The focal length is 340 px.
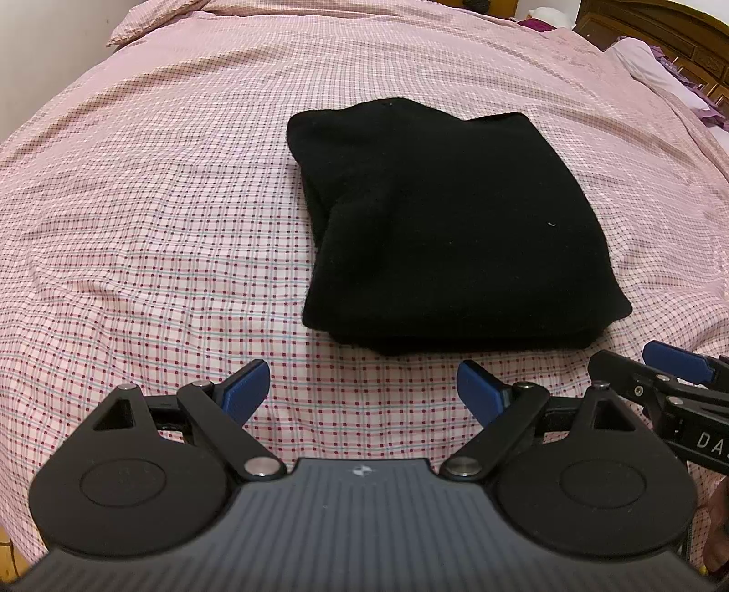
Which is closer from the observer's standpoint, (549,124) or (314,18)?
(549,124)

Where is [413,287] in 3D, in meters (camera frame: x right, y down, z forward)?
(0.026, 0.000, 0.180)

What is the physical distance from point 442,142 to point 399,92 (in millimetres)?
234

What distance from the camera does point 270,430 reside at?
0.526 ft

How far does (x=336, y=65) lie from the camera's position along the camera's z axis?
45.0 centimetres

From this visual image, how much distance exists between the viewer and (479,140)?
0.25m

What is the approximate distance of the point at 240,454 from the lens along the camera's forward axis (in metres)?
0.06

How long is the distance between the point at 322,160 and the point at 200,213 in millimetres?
103

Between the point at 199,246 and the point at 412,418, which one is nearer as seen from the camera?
the point at 412,418

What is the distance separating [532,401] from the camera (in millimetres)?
85

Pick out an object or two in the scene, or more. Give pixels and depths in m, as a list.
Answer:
- folded black garment (447, 228): 0.199 m
- bed (137, 205): 0.236 m
- checked bedsheet (160, 228): 0.227 m

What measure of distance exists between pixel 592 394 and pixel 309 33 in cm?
75.7

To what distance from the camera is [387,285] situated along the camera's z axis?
0.18 metres

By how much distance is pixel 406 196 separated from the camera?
20.7 cm

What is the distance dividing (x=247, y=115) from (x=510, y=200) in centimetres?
29.1

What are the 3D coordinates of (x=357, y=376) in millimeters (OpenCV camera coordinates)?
(-3, 49, 185)

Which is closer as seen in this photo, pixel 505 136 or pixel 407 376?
pixel 407 376

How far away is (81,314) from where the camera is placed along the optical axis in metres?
0.17
